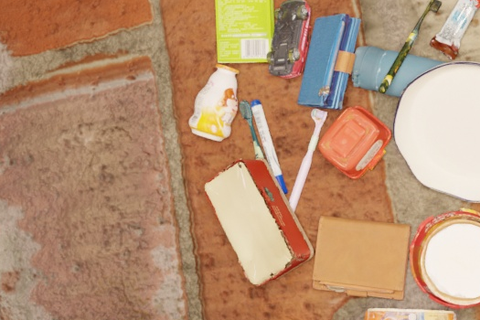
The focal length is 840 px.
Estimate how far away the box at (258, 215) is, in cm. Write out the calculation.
Endpoints: (231, 165), (285, 273)
Physical size ≈ 17.0 cm
Size in pixels = sqrt((285 - 231)^2 + (273 - 165)^2) = 121 px
Distance = focal length * physical size / size in pixels = 840 * 17.0 / 121 = 118.0 cm
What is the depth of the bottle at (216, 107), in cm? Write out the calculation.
Endpoints: (227, 66), (205, 138)
Physical size ≈ 11.0 cm
Size in pixels = sqrt((227 - 205)^2 + (138 - 66)^2) = 75 px
Distance = focal length * physical size / size in pixels = 840 * 11.0 / 75 = 123.2 cm
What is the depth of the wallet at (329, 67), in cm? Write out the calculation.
Endpoints: (340, 13), (320, 108)
Physical size ≈ 13.7 cm
Size in pixels = sqrt((340 - 320)^2 + (108 - 13)^2) = 97 px
Distance = focal length * physical size / size in pixels = 840 * 13.7 / 97 = 118.6 cm
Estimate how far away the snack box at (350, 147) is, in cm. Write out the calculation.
Endpoints: (375, 117), (334, 166)
Physical size ≈ 9.0 cm
Size in pixels = sqrt((375 - 334)^2 + (166 - 117)^2) = 64 px
Distance = focal length * physical size / size in pixels = 840 * 9.0 / 64 = 118.1 cm
